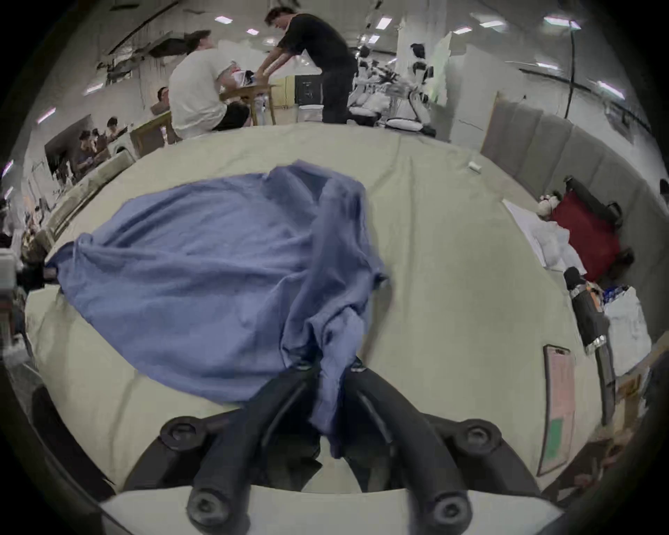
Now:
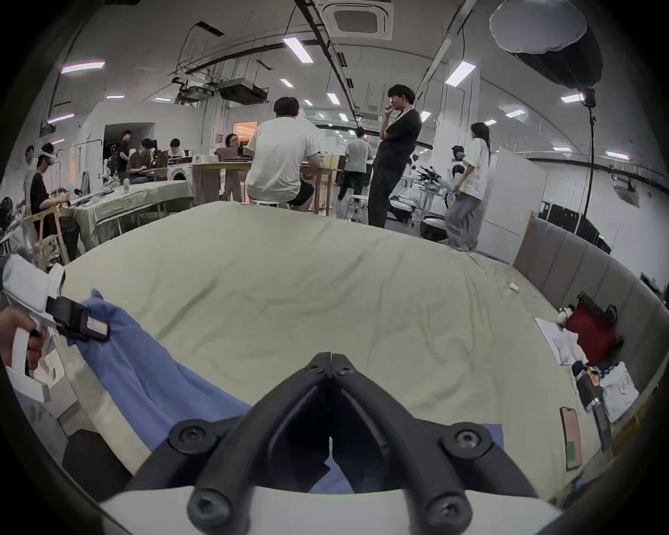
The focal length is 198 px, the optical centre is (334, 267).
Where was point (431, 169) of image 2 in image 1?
[387, 68]
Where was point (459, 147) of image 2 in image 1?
[418, 45]
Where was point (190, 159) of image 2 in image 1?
[126, 129]
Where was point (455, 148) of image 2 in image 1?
[414, 46]
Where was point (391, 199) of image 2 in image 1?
[350, 106]
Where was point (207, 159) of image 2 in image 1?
[142, 121]
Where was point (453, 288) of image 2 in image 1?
[365, 160]
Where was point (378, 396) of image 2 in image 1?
on the gripper
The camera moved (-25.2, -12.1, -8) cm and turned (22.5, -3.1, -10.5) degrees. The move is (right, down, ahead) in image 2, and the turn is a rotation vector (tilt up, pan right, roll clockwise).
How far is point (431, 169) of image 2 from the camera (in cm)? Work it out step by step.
Match in image 1: (387, 68)
Lens distortion: too large to triangulate
Estimated depth ≈ 230.4 cm
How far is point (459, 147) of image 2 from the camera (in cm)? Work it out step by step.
Match in image 1: (418, 45)
Lens distortion: too large to triangulate
Estimated depth ≈ 218.8 cm
